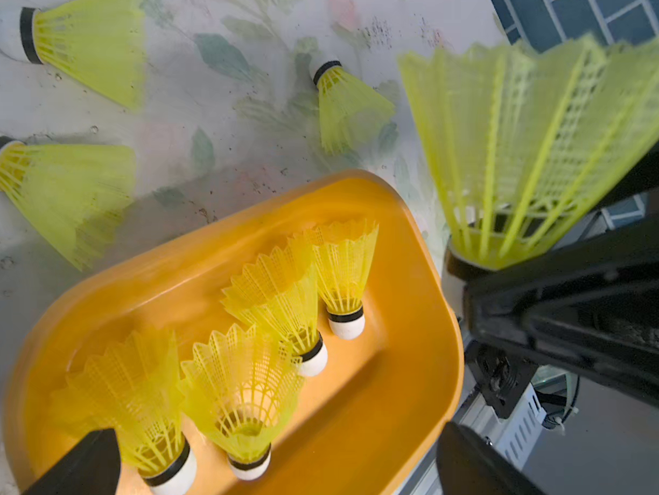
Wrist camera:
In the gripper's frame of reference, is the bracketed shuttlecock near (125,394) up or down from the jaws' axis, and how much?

54 mm down

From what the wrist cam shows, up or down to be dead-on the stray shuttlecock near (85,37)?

Up

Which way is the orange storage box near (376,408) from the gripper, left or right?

Right

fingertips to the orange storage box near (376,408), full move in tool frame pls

70 mm right, 136 mm down and 111 mm forward

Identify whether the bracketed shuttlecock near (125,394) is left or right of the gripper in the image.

Left

